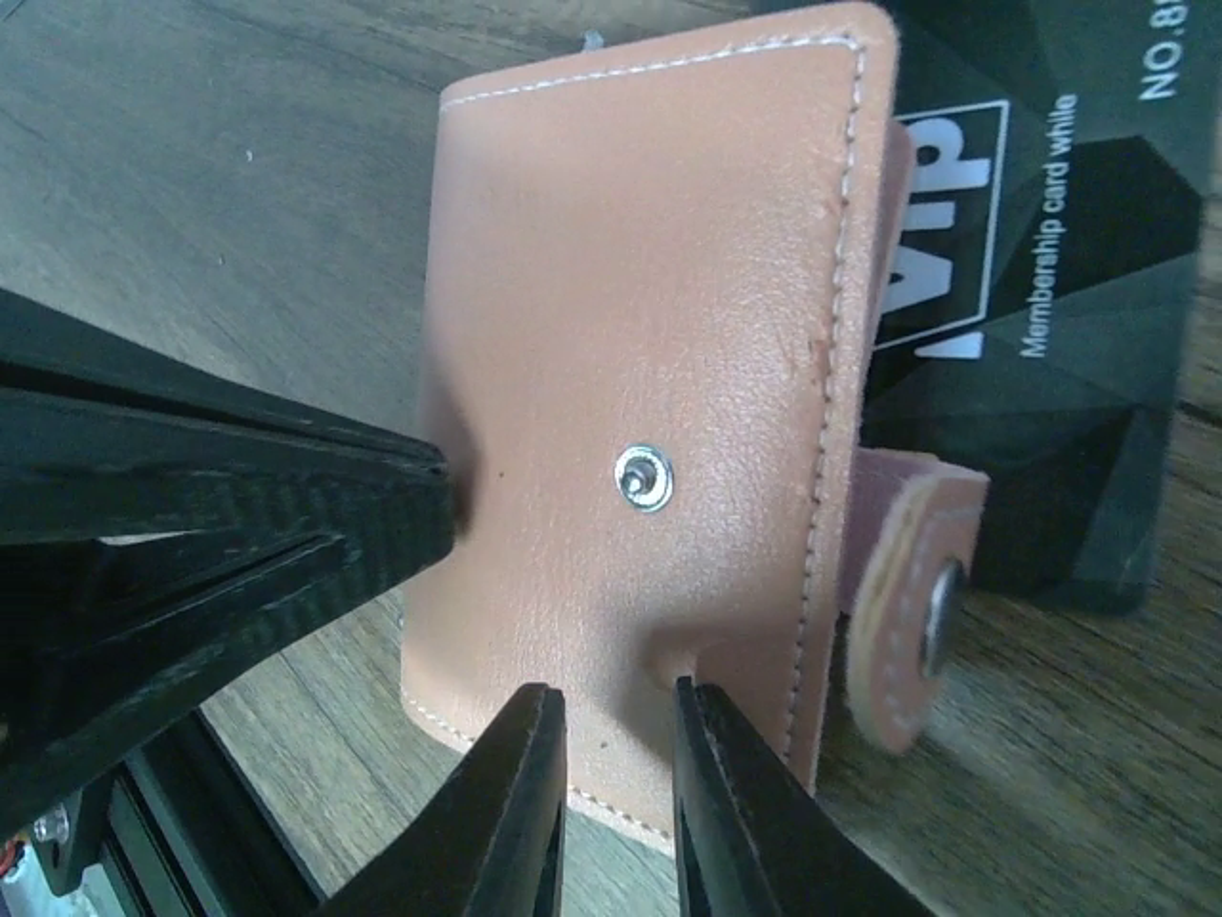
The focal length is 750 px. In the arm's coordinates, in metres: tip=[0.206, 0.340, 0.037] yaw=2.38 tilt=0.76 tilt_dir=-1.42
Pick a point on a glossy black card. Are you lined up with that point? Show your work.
Glossy black card: pixel (1070, 287)
Spot straight below the gripper: (645, 715)
Gap right in the picture ≈ 0.047 m
Gap up in the picture ≈ 0.053 m
Picture right, in the arm's axes = (cos(yaw), sin(yaw)) = (cos(2.38), sin(2.38)) = (-0.724, 0.690)
Picture up, in the arm's axes = (-sin(yaw), cos(yaw)) = (-0.690, -0.724)
Move = gap right · picture right + gap up · picture up = 0.047 · (-0.724, 0.690) + 0.053 · (-0.690, -0.724) = (-0.071, -0.006) m
New position = tip + move = (0.206, 0.340) + (-0.071, -0.006) = (0.135, 0.334) m
Distance to move = √((-0.071)² + (-0.006)²) = 0.071 m
Lined up (within 0.02 m)? 0.071 ≥ 0.02, so no
